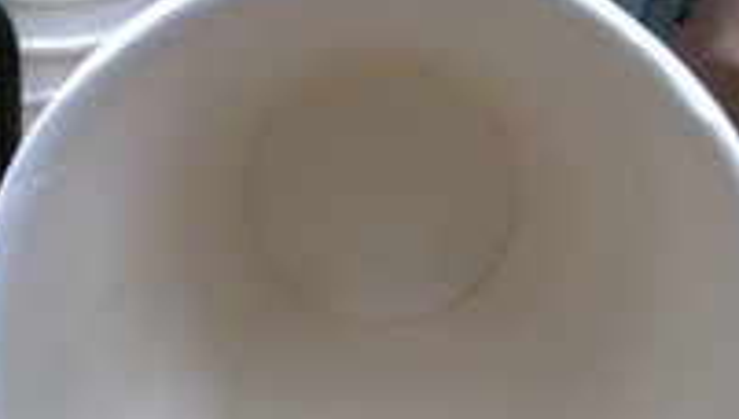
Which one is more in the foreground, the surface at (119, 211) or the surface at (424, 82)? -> the surface at (119, 211)
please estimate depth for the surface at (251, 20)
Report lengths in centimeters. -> 7.8 centimeters
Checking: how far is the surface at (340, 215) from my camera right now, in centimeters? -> 14.0 centimeters
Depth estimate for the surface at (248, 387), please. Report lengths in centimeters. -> 12.0 centimeters
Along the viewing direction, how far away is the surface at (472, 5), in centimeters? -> 7.9 centimeters
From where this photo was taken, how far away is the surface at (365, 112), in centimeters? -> 13.1 centimeters
